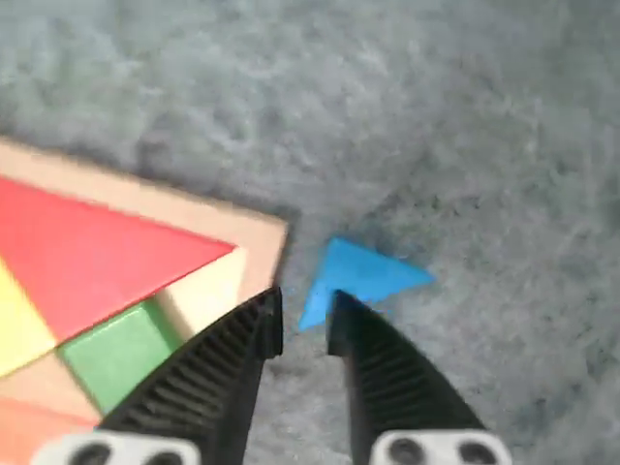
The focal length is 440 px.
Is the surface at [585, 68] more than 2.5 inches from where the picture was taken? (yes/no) yes
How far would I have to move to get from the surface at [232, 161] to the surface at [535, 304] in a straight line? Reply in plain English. Around 4.4 inches, point to point.
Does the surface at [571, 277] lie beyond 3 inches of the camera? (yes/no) yes
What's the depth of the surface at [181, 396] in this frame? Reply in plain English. Looks like 3.4 inches.
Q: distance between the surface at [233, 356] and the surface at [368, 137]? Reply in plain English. About 3.1 inches, straight-line.
